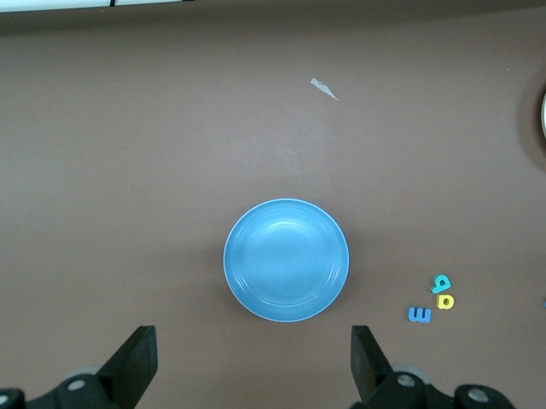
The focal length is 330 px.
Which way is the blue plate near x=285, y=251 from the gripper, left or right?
right
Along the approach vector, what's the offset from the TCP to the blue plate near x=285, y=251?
37.1 cm
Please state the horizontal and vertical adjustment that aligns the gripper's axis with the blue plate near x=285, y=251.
2.5 cm right, 4.1 cm down
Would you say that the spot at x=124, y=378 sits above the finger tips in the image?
no
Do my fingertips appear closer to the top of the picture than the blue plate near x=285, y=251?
no
